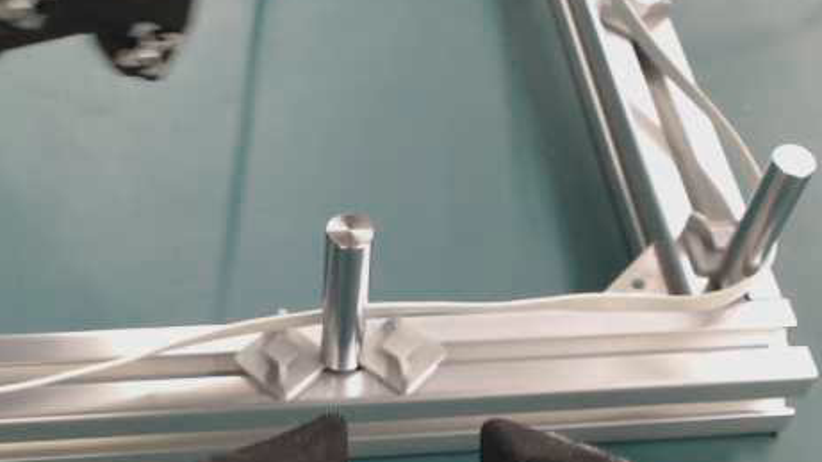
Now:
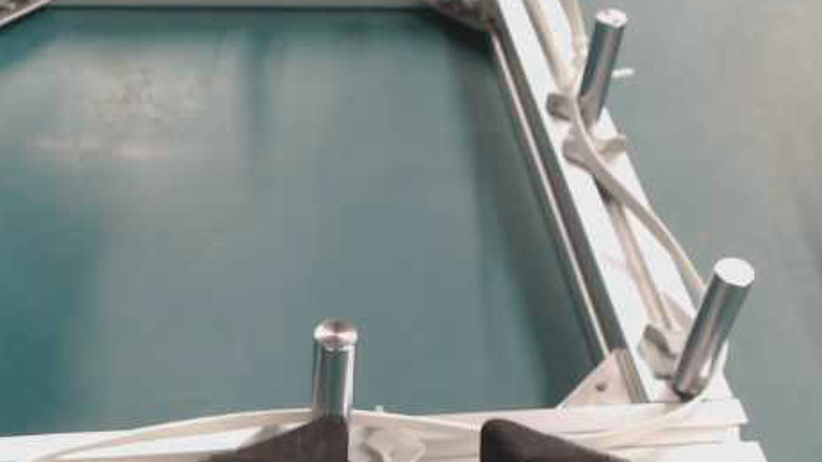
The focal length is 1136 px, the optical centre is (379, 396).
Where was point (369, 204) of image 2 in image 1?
[388, 73]
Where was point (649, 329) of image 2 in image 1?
[693, 220]
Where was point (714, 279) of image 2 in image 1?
[770, 168]
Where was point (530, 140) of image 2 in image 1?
[563, 1]
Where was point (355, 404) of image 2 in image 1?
[371, 299]
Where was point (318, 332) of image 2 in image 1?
[330, 226]
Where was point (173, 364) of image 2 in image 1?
[174, 253]
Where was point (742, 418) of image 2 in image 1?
[790, 320]
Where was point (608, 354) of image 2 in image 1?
[646, 245]
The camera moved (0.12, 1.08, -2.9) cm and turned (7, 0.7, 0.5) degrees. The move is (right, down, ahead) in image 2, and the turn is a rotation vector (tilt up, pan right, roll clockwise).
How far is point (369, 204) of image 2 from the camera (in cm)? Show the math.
Match in image 1: (388, 73)
Lens distortion: small
Corrected for the turn = (388, 73) rotated by (-7, -0.7, -0.5) degrees = (372, 219)
Disparity in y = 219 - 204 = 15 px
Pixels from centre = 219 - 396 = -177 px
Depth = (focal length · move down - pixels from centre · move ahead) / disparity = (1136 · 1.08 - (-177) · (-2.9)) / 15 = (1226.88 - 513.3) / 15 = 713.58 / 15 = 47.6 cm
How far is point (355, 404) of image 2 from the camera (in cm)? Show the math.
Match in image 1: (371, 299)
Lens distortion: small
Corrected for the turn = (371, 299) rotated by (-7, -0.7, -0.5) degrees = (357, 438)
Disparity in y = 438 - 404 = 34 px
Pixels from centre = 438 - 396 = 42 px
Depth = (focal length · move down - pixels from centre · move ahead) / disparity = (1136 · 1.08 - 42 · (-2.9)) / 34 = (1226.88 - (-121.8)) / 34 = 1348.68 / 34 = 39.7 cm
